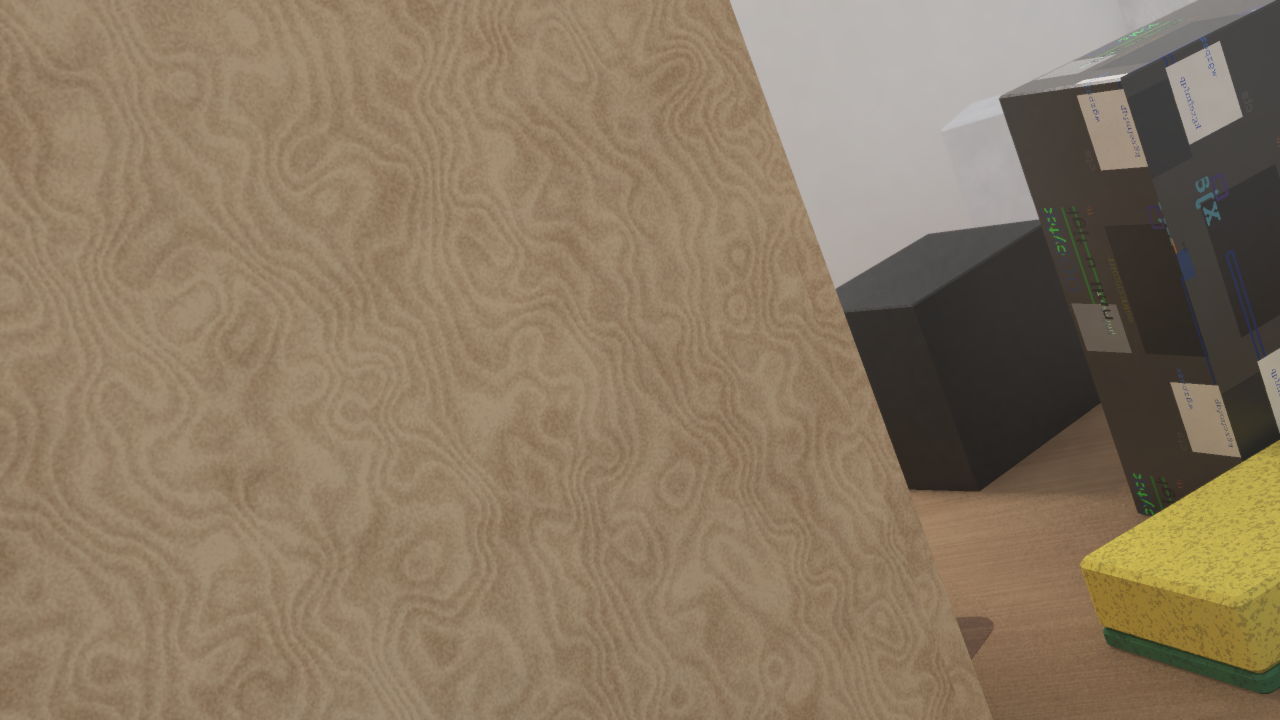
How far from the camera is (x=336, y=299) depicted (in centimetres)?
33.6

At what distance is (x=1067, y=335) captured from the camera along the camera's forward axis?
0.745m

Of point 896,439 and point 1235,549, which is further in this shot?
point 896,439

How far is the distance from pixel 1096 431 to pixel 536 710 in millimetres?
424

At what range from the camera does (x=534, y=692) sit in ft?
1.177

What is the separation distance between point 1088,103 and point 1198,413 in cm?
10.8

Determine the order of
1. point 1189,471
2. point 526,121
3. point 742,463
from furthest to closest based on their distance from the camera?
point 1189,471
point 742,463
point 526,121

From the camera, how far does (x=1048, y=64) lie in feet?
13.859

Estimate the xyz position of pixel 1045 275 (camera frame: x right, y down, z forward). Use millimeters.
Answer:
(167, -35, 739)

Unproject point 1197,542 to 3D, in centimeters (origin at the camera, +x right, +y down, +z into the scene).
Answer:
(16.3, 5.3, 52.4)

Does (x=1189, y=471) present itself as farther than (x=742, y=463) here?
Yes

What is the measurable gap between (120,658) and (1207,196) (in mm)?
384

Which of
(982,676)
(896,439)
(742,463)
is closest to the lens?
(742,463)

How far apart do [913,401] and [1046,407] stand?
60 millimetres

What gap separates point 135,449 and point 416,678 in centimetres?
7.1

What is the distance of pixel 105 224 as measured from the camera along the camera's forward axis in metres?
0.309

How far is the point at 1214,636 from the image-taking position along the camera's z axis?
0.497 m

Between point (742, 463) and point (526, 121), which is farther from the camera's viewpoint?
point (742, 463)

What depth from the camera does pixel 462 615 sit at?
34.9 cm

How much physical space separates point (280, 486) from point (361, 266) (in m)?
0.045

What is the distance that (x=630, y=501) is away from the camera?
37.6 centimetres

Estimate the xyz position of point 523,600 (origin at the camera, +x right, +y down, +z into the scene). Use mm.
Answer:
(-23, 48, 358)

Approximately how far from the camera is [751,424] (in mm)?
399
